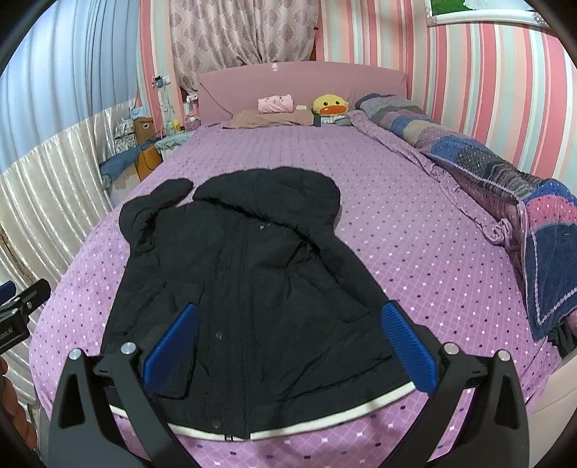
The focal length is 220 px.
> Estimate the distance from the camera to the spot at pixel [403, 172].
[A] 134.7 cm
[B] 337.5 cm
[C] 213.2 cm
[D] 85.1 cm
[D]
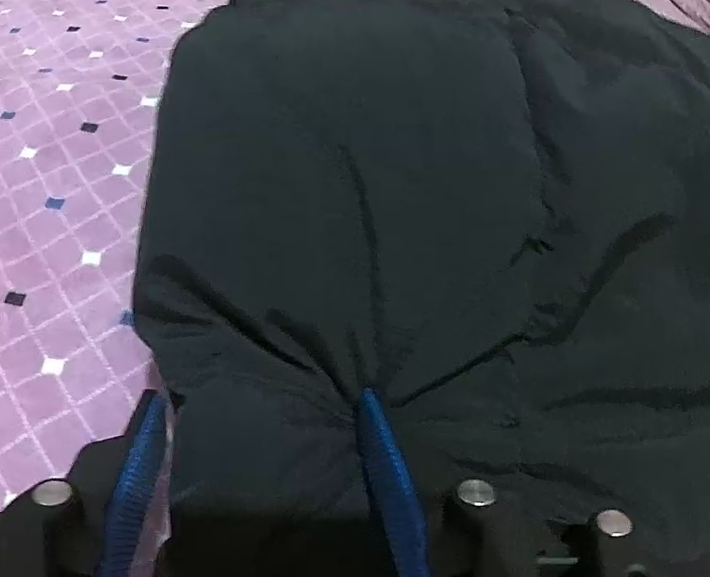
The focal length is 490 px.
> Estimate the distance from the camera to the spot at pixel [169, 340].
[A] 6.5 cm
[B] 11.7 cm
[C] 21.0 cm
[B]
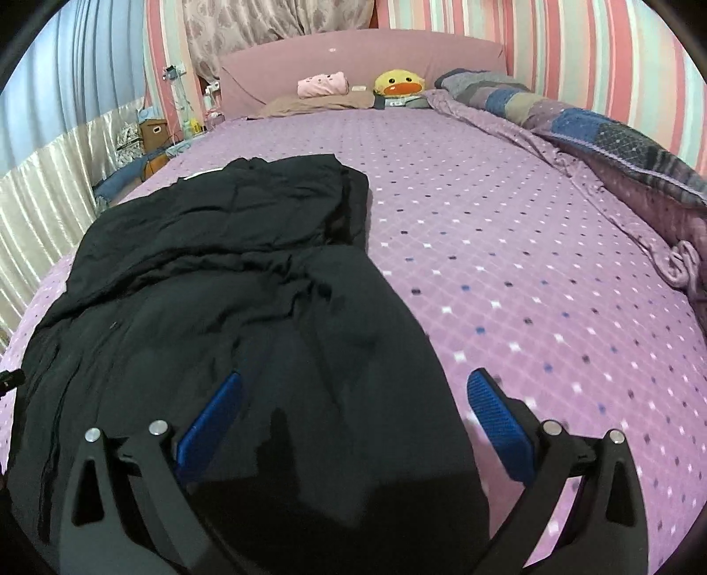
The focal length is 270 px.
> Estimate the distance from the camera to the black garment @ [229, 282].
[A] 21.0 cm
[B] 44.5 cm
[A]
